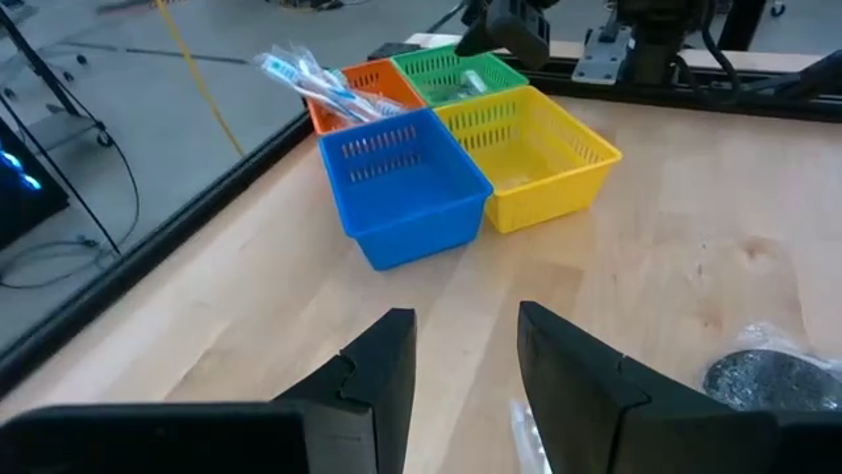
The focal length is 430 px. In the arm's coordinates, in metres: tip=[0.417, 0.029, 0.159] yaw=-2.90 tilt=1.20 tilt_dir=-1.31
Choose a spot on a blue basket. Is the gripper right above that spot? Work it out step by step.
Blue basket: pixel (411, 184)
Spot straight below the gripper: below the picture
Gap right in the picture ≈ -0.034 m
Gap up in the picture ≈ 0.284 m
Picture right, in the arm's axes = (cos(yaw), sin(yaw)) = (cos(-2.90), sin(-2.90)) = (-0.971, -0.239)
Picture up, in the arm's axes = (-sin(yaw), cos(yaw)) = (0.239, -0.971)
Move = gap right × picture right + gap up × picture up = -0.034 × (-0.971, -0.239) + 0.284 × (0.239, -0.971) = (0.101, -0.268) m
Goal = tip + move = (0.417, 0.029) + (0.101, -0.268) = (0.518, -0.239) m
Distance to move = √(0.101² + (-0.268)²) = 0.286 m
Lined up (within 0.02 m)? 0.286 ≥ 0.02, so no
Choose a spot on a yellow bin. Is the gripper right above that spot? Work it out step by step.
Yellow bin: pixel (545, 159)
Spot straight below the gripper: below the picture
Gap right in the picture ≈ 0.101 m
Gap up in the picture ≈ 0.307 m
Picture right, in the arm's axes = (cos(yaw), sin(yaw)) = (cos(-2.90), sin(-2.90)) = (-0.971, -0.239)
Picture up, in the arm's axes = (-sin(yaw), cos(yaw)) = (0.239, -0.971)
Move = gap right × picture right + gap up × picture up = 0.101 × (-0.971, -0.239) + 0.307 × (0.239, -0.971) = (-0.025, -0.322) m
Goal = tip + move = (0.417, 0.029) + (-0.025, -0.322) = (0.392, -0.293) m
Distance to move = √((-0.025)² + (-0.322)²) = 0.323 m
Lined up (within 0.02 m)? 0.323 ≥ 0.02, so no
